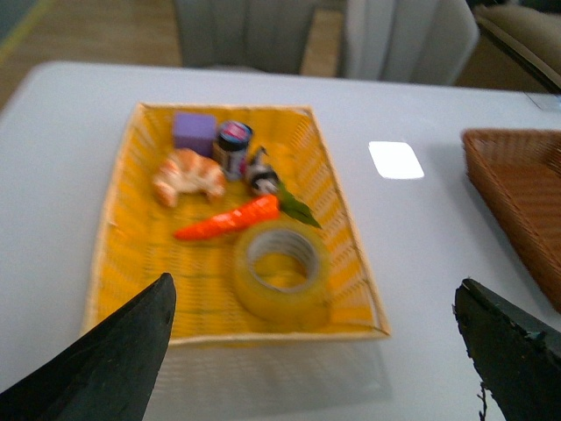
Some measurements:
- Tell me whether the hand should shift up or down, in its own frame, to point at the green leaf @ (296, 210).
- For pointing at the green leaf @ (296, 210), the required vertical shift in the gripper's frame is down.
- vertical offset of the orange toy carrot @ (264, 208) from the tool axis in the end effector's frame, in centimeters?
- The gripper's vertical error to the orange toy carrot @ (264, 208), expressed in its own frame, is 14.9 centimeters down.
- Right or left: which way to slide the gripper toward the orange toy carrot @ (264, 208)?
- For alignment with the orange toy carrot @ (264, 208), the direction of travel is left.
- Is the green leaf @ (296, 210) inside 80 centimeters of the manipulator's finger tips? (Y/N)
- Y.
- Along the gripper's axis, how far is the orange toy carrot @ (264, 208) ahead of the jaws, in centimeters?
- For the fingertips to be even with the orange toy carrot @ (264, 208), the arm must advance 32.0 centimeters.
